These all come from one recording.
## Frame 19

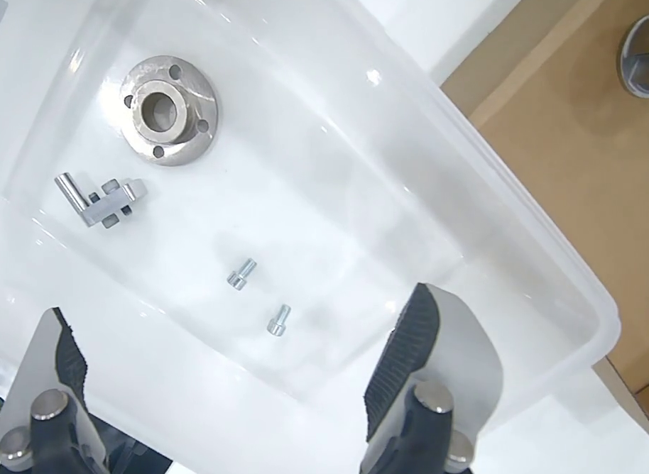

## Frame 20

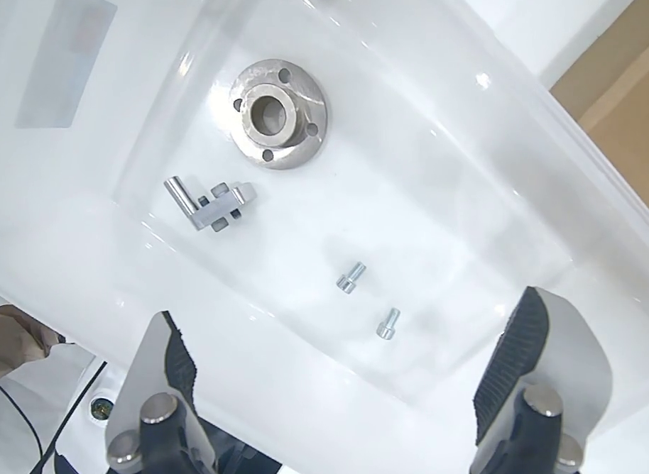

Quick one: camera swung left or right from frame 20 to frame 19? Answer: Right.
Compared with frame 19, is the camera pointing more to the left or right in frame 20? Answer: Left.
